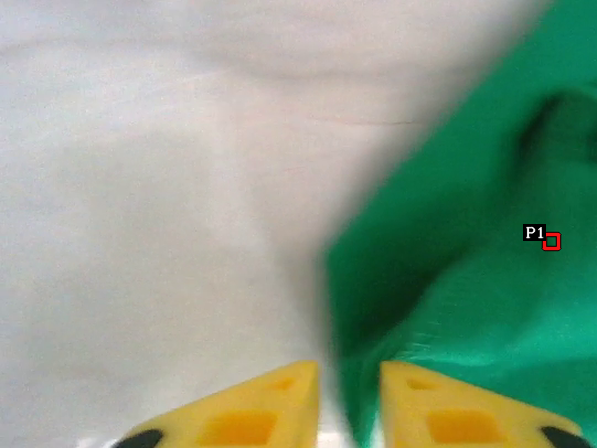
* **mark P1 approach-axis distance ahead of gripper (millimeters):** 42
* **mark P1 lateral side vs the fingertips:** right
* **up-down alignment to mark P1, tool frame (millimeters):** 12 up
